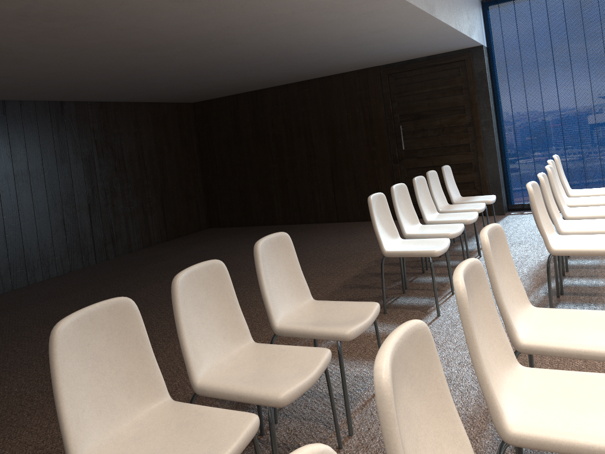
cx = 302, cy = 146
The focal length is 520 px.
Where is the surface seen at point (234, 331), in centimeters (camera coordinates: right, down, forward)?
(-31, 85, 239)

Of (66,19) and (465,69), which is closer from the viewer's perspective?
(66,19)

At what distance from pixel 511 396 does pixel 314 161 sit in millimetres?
7194

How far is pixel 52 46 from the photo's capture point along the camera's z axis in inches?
172

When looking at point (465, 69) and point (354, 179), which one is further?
point (354, 179)

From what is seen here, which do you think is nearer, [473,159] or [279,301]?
[279,301]

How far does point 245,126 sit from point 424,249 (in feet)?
19.8

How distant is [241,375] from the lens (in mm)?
2143

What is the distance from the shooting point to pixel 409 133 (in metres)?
8.07

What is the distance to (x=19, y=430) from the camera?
288 centimetres

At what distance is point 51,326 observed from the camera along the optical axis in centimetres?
481

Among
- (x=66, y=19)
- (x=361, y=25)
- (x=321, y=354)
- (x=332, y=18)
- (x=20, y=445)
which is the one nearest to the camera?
(x=321, y=354)

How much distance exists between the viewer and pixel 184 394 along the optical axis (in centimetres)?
305

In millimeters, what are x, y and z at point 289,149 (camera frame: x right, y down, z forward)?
(-233, 40, 9075)

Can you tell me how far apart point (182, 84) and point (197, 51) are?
222 centimetres

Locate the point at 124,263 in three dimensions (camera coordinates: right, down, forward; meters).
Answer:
(-2.59, 1.69, 7.52)

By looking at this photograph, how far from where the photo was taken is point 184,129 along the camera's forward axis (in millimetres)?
9776

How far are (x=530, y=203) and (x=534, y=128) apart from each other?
4.19 m

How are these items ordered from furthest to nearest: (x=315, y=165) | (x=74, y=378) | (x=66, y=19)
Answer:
(x=315, y=165) → (x=66, y=19) → (x=74, y=378)

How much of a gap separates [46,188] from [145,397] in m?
6.10

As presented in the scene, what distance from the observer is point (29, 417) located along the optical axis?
3011mm

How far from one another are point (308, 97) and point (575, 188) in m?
4.28

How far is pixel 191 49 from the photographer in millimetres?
5176
